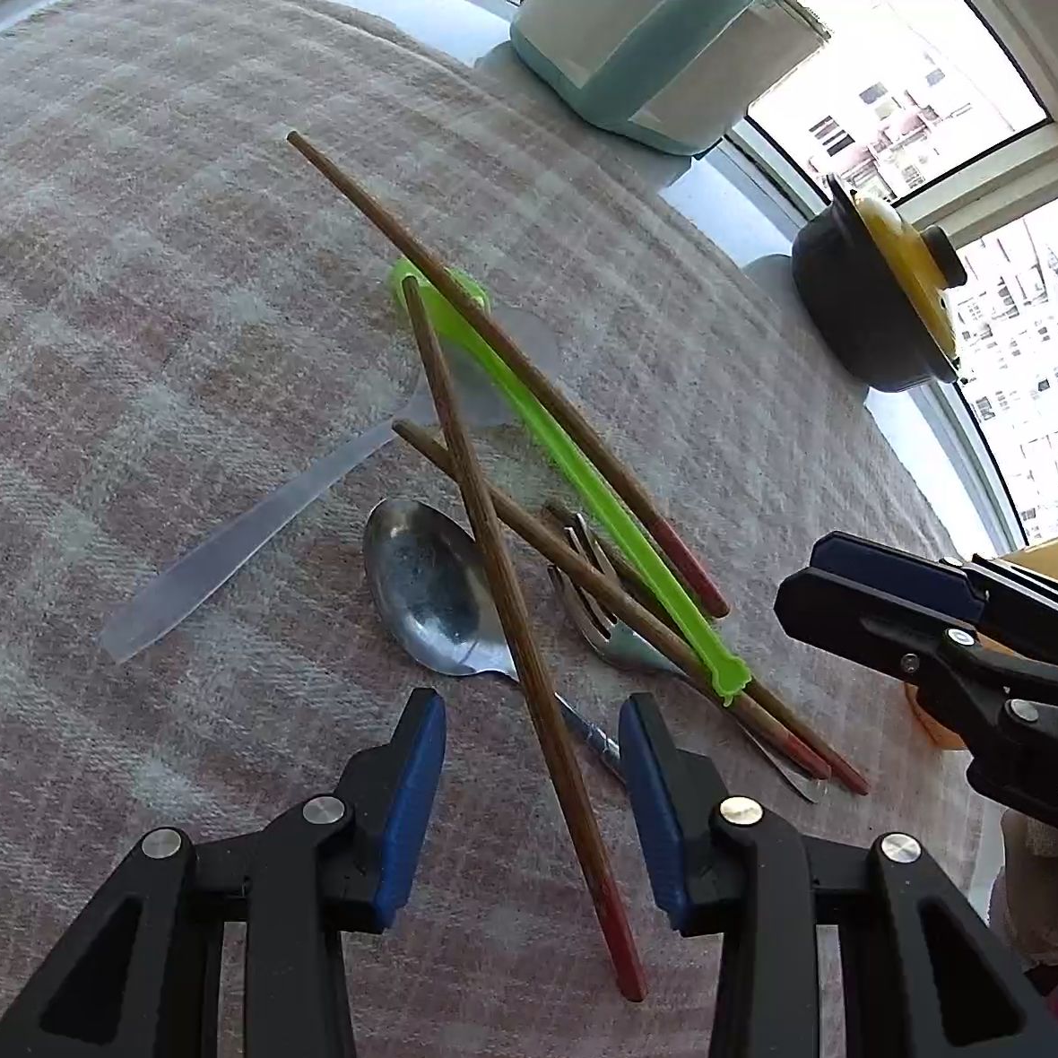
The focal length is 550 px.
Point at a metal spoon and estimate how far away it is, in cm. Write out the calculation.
Location: (423, 564)
Endpoints: (403, 500), (457, 675)
Apparent size = √((457 − 403)² + (675 − 500)²) = 183 px
Physical size ≈ 4.5 cm
Depth = focal length × physical size ÷ apparent size = 550 × 4.5 ÷ 183 = 13.5 cm
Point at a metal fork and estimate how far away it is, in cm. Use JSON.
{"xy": [612, 641], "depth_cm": 16.5}
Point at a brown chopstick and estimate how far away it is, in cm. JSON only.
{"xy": [388, 224], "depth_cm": 14.2}
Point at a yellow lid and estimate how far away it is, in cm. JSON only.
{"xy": [926, 264], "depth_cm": 26.2}
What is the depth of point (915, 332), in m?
0.269
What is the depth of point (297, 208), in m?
0.142
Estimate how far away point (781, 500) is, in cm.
23.6
